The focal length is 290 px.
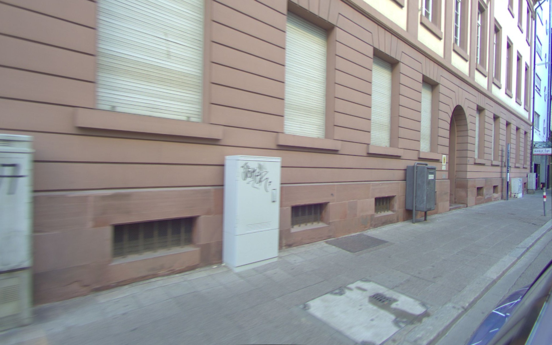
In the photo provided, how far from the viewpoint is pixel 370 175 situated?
255 inches

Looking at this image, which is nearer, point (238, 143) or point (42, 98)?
point (42, 98)

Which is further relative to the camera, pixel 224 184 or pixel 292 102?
pixel 292 102

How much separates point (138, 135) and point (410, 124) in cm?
690

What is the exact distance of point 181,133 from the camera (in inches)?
140

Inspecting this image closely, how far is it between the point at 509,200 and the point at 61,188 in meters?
17.4

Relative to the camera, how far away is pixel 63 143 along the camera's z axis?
2.82 m

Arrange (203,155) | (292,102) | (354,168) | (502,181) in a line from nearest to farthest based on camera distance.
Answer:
(203,155) < (292,102) < (354,168) < (502,181)

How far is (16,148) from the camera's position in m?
2.31

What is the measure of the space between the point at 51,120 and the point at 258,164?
230 centimetres

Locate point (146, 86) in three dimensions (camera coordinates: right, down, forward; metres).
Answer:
(-1.57, -0.99, 3.55)

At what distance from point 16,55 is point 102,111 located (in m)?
0.87

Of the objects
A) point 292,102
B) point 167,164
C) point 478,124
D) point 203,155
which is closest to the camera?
point 167,164

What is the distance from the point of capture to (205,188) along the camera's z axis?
380 cm

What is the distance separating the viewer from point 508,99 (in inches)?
595

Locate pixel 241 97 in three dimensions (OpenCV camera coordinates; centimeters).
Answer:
(-46, -101, 420)

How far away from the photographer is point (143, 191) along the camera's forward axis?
129 inches

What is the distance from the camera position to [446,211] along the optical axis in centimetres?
926

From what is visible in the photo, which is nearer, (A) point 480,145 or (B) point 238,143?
(B) point 238,143

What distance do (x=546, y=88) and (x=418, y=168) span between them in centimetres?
2599

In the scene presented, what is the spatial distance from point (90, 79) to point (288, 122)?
3.06m

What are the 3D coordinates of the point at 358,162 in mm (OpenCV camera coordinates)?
(1859, -144, 6166)

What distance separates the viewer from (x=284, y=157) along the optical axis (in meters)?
4.76
